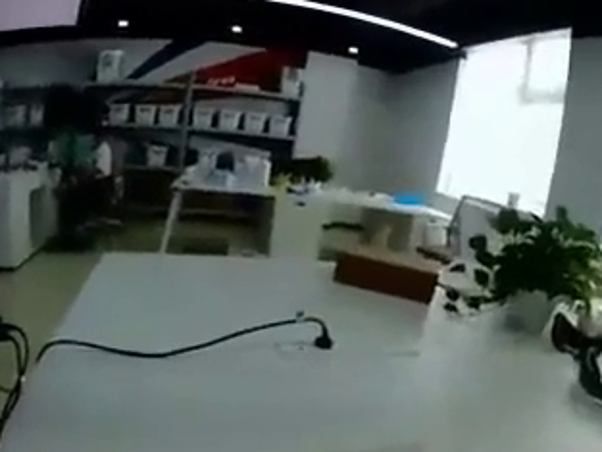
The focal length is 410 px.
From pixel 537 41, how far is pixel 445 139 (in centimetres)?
177.0

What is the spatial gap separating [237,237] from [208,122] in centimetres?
227.0

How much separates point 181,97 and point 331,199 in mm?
3677

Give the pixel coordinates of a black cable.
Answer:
(166,354)

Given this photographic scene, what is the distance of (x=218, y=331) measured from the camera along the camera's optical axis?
2.574 ft

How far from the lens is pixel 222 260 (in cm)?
127.6

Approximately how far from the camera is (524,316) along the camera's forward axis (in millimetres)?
999

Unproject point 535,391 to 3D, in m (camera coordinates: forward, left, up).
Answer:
(0.669, -0.473, -0.320)

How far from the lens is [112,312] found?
2.633ft

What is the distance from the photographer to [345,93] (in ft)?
20.527

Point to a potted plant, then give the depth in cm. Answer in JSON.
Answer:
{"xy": [541, 258], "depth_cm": 96.9}

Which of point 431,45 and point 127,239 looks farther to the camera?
point 431,45

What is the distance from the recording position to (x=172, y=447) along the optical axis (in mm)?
444

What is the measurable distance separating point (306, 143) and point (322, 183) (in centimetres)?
249.5

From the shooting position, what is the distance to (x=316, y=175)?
12.720 ft

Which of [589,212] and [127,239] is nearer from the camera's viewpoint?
[589,212]

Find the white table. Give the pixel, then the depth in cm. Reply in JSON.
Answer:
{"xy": [320, 374], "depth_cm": 67.4}

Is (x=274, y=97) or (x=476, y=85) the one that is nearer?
(x=476, y=85)

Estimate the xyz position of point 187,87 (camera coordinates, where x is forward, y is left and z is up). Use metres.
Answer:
(5.874, 1.757, 2.173)

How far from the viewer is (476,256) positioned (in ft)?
3.511
